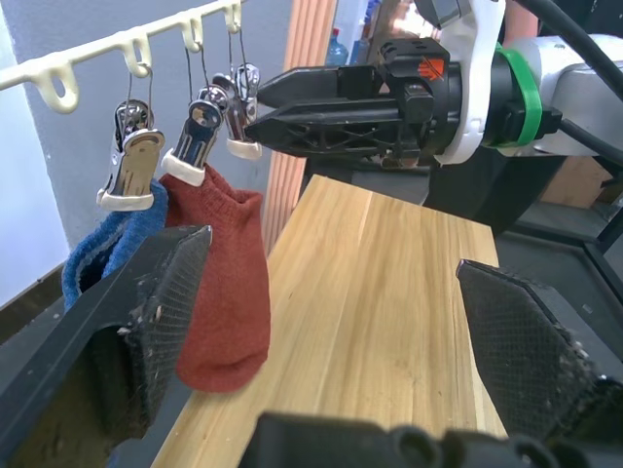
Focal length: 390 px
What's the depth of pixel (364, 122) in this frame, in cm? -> 17.5 cm, roughly.
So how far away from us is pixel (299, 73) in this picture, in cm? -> It's roughly 21.0 cm from the lens.
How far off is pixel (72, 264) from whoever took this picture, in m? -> Looks like 0.163 m.
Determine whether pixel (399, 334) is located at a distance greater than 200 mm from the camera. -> yes
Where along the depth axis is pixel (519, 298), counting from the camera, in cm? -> 7.9 cm or so.
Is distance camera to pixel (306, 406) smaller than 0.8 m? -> yes
